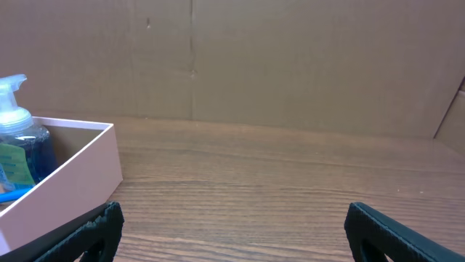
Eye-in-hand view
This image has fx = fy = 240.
Q1. Give the along-axis distance from the fingertip plane to the bottle at (x=27, y=160). Answer in a sentence.
A1. Counting only the direction the gripper points, the bottle at (x=27, y=160) is ahead of the jaw tips by 19.0 centimeters.

Q2. lateral offset of the bottle at (x=27, y=160) from the gripper fingers? Answer in a sentence.
A2. For the fingers to line up with the bottle at (x=27, y=160), the hand should shift 26.9 centimeters to the left.

Q3. Side of the white cap at (x=17, y=121) with respect to the end effector: left or right? Answer in a sentence.
A3. The lateral correction needed for the white cap at (x=17, y=121) is to the left.

Q4. Work out how far the white cap at (x=17, y=121) is from the camera's viewpoint. Answer in a sentence.
A4. The white cap at (x=17, y=121) sits 29.7 centimeters from the camera.

